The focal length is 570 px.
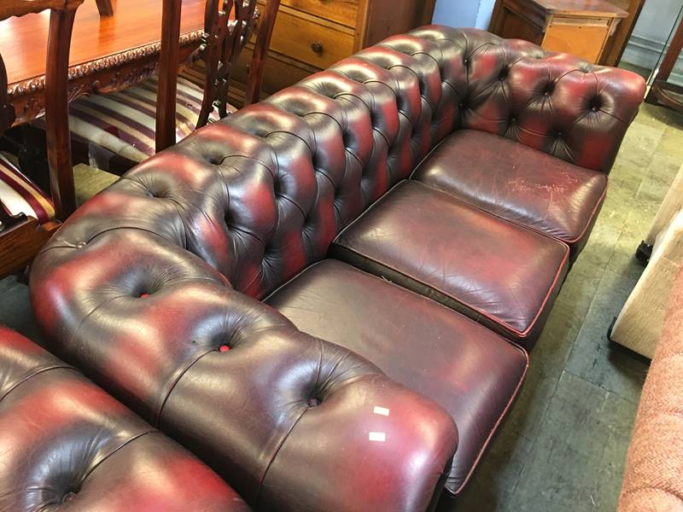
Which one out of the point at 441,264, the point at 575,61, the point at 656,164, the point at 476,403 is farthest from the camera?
the point at 656,164

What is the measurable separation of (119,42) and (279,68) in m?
1.08

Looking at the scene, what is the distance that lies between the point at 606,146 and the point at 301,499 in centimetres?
162

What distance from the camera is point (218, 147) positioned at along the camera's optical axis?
1151mm

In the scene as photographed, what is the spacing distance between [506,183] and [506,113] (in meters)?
0.37

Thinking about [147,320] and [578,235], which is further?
[578,235]

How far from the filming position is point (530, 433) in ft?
5.01

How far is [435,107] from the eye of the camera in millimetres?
1808

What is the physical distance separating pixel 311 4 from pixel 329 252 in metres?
1.34

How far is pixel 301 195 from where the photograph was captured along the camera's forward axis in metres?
1.23

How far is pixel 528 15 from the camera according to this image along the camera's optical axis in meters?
2.72

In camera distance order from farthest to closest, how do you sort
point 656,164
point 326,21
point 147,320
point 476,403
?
point 656,164 → point 326,21 → point 476,403 → point 147,320

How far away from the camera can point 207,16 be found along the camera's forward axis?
56.9 inches

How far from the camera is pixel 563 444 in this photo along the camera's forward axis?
151 centimetres

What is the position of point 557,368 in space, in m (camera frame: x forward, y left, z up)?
(1.73, -0.66, -0.34)

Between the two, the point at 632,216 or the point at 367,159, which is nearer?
the point at 367,159

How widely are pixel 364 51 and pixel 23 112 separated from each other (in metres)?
0.94

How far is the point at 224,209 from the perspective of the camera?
3.49ft

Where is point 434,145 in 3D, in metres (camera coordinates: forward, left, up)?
(1.92, -0.32, 0.38)

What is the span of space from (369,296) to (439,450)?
1.97ft

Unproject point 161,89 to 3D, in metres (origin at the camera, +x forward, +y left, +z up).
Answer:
(1.45, 0.46, 0.43)

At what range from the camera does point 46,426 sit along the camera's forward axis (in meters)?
0.63

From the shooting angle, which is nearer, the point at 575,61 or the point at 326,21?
the point at 575,61
